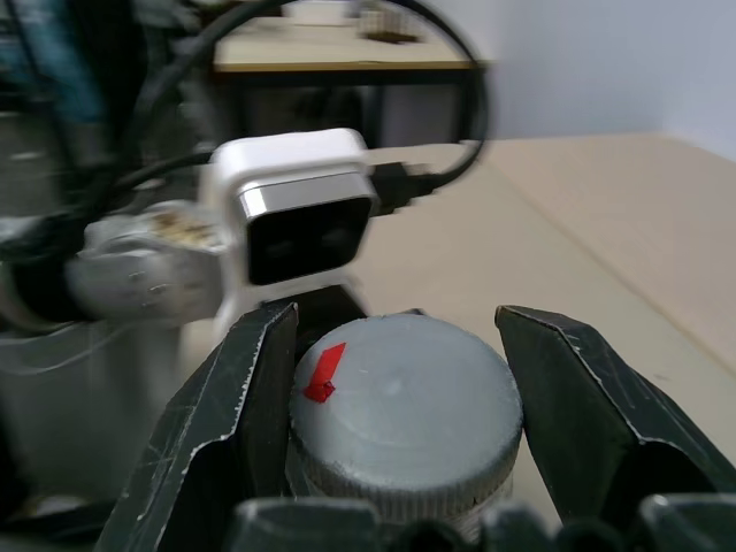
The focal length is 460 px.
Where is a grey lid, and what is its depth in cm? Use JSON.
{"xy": [415, 434], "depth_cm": 8.1}
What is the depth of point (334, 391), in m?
0.089
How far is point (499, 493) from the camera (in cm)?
8.0
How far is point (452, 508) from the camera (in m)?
0.075
